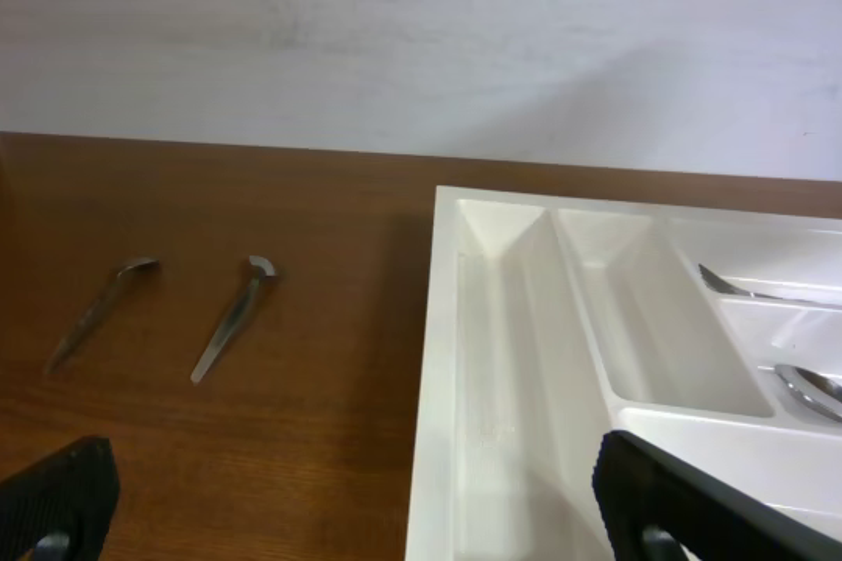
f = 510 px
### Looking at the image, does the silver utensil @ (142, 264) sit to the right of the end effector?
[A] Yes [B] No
[B] No

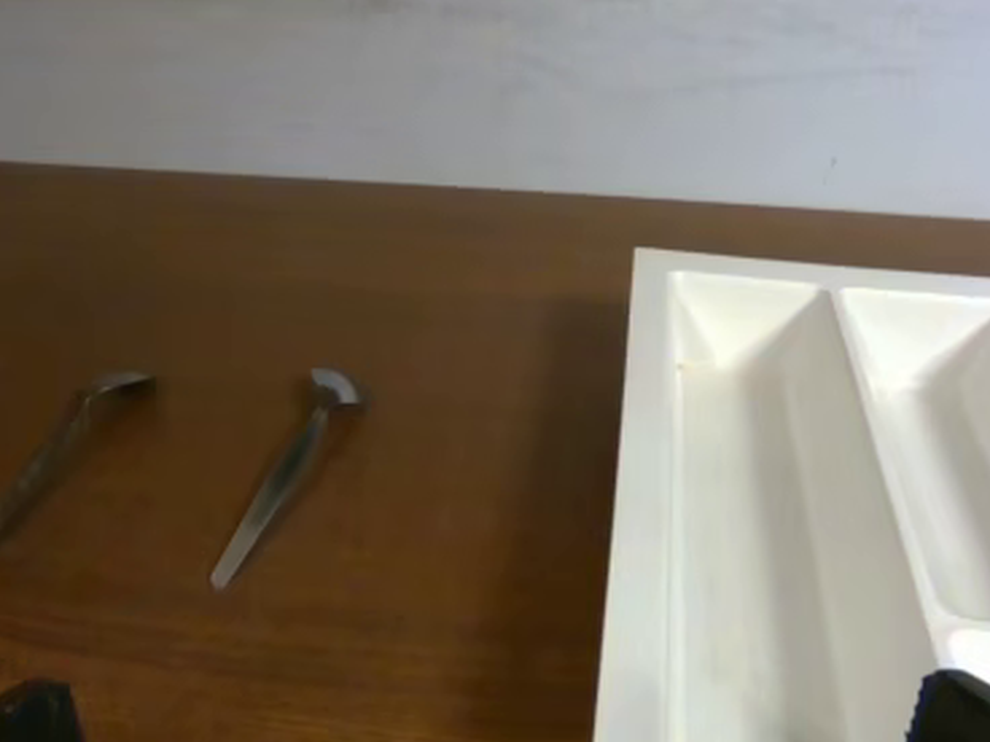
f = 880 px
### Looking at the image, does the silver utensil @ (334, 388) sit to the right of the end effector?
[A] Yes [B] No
[B] No

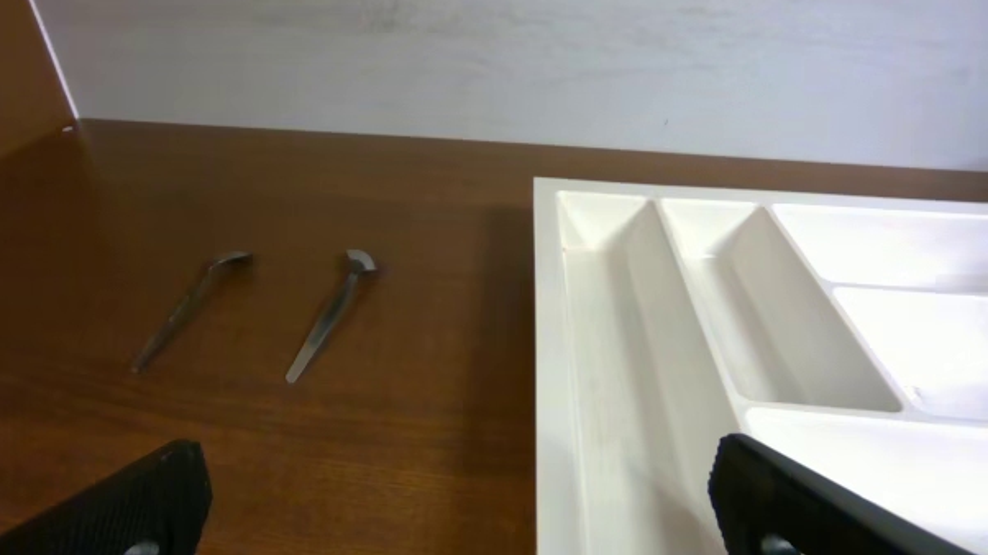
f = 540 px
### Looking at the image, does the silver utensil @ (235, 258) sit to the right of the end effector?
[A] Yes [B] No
[B] No

